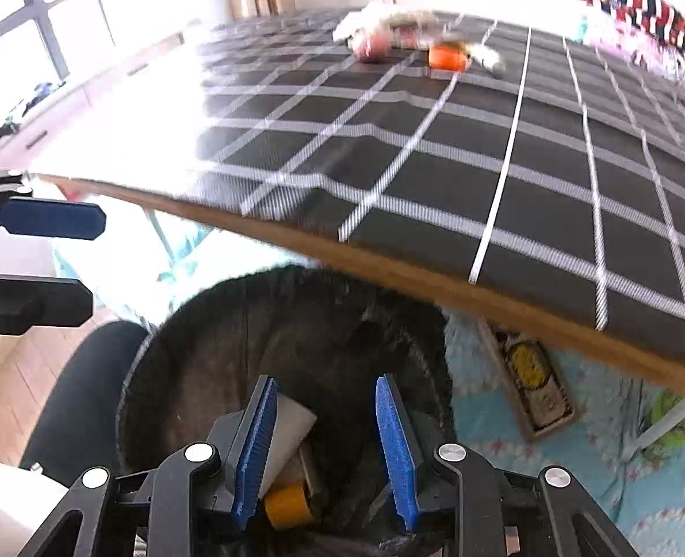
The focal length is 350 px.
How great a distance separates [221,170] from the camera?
0.17 metres

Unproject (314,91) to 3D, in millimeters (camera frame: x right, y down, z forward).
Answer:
(-19, -133, 225)

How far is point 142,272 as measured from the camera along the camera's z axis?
53.2cm

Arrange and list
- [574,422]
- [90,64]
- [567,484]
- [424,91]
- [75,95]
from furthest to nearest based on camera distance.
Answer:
1. [90,64]
2. [75,95]
3. [574,422]
4. [424,91]
5. [567,484]

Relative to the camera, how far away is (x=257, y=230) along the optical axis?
0.14 meters

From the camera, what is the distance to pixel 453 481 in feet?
0.22

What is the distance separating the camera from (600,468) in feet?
0.88

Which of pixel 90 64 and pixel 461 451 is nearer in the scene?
pixel 461 451

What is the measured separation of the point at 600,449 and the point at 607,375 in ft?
0.30

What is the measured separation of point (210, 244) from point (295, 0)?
84.45 inches

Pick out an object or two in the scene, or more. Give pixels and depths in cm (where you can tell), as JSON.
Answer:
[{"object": "white cardboard tube", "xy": [290, 428], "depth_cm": 30.8}, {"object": "blue floral mat", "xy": [678, 503]}, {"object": "black bag", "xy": [241, 342], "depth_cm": 27.5}, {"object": "green cup", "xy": [676, 416]}, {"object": "white grid", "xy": [597, 214], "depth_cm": 12.4}, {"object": "orange tape roll", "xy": [284, 508], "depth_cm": 26.9}]

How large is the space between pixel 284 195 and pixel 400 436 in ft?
0.35

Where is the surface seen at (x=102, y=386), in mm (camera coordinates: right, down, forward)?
(-268, 117, 315)

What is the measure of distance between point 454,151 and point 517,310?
0.296 feet

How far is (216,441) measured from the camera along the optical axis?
0.08 m

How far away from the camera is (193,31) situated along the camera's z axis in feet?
4.29

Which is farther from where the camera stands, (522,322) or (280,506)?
(280,506)

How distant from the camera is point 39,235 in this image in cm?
11.7
